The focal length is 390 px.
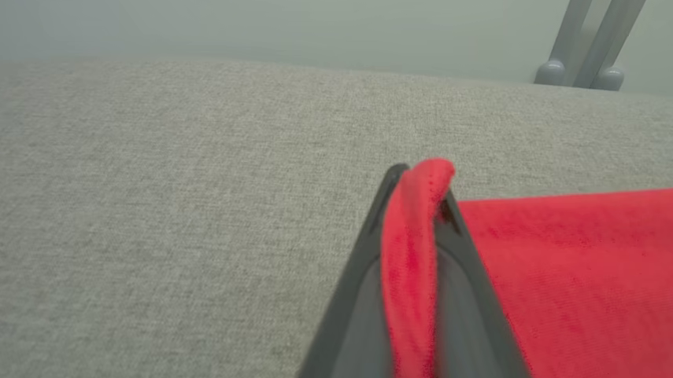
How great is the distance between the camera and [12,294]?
15.2 centimetres

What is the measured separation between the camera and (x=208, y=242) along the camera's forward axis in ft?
0.53

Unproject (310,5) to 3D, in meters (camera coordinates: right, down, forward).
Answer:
(-0.034, -0.242, 0.496)

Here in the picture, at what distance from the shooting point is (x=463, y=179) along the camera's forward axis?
17.5cm

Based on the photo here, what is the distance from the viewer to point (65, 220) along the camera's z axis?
0.570 ft

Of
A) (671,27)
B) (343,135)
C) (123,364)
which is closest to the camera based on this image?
(123,364)

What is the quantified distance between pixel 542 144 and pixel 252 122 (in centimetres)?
15.8

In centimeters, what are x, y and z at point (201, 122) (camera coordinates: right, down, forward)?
(-7.1, -3.6, 21.6)

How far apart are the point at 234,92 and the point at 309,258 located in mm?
134

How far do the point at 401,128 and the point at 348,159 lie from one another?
0.128 feet

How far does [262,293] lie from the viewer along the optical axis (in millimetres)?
144

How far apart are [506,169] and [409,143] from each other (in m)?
0.05

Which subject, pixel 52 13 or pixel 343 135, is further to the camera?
pixel 52 13

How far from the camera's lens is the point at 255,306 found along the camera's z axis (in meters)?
0.14

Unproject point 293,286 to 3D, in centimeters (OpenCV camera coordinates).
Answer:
(-1.5, 3.4, 14.4)

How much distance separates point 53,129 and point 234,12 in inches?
14.38

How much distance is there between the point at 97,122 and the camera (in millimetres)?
223

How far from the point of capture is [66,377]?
0.13 metres

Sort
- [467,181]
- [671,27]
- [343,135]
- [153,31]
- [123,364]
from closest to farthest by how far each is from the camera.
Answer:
[123,364]
[467,181]
[343,135]
[671,27]
[153,31]

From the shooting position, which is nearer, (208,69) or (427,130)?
(427,130)

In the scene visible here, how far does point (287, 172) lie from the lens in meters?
0.18

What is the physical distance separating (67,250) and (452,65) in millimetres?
492

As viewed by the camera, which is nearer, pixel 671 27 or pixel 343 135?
pixel 343 135
